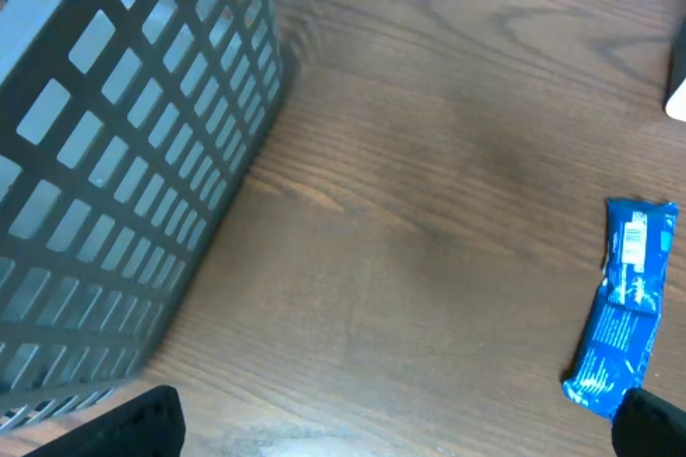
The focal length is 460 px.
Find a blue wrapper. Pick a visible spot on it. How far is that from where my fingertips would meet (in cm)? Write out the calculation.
Where the fingertips would meet: pixel (391, 412), depth ≈ 9.5 cm
Blue wrapper: pixel (626, 312), depth ≈ 37.5 cm
Ahead = object depth − fingertip depth = 37.5 − 9.5 = 28.0 cm
Right of the fingertips ≈ 19.3 cm
Down from the fingertips ≈ 1.6 cm
Total distance = √(ahead² + right² + down²) = √(28.0² + 19.3² + 1.6²) = 34.0 cm
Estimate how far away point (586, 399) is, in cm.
36.8
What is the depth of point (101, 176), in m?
0.223
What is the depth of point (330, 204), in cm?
42.4
